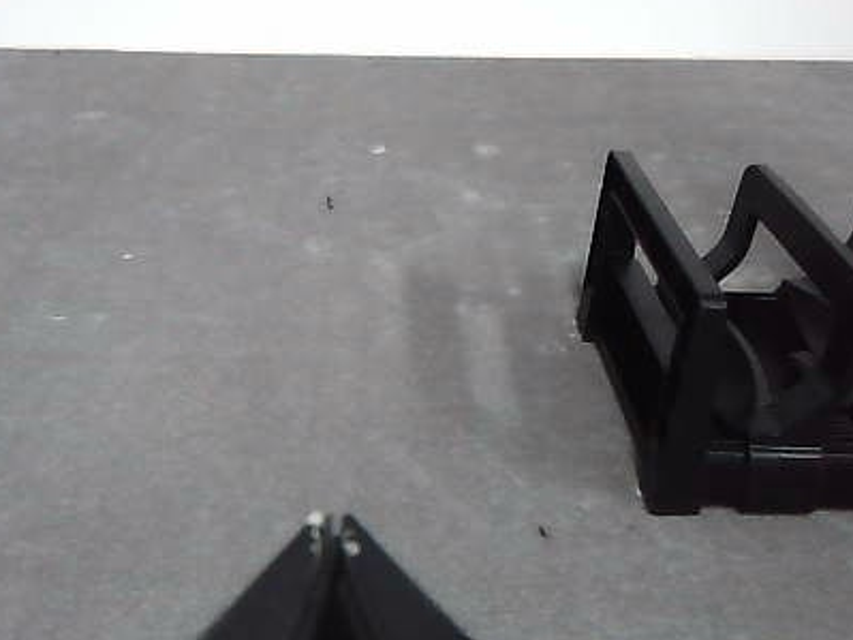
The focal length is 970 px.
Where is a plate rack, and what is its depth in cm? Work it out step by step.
Position in the image: (787, 352)
Opposite edges: (787, 185), (787, 512)
Size in the image = 512 - 185 = 327 px
Physical size: about 11.4 cm
Depth = focal length * physical size / size in the image = 970 * 11.4 / 327 = 33.8 cm
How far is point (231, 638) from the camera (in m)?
0.10
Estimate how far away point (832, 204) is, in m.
0.52
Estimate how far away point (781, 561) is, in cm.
29.5
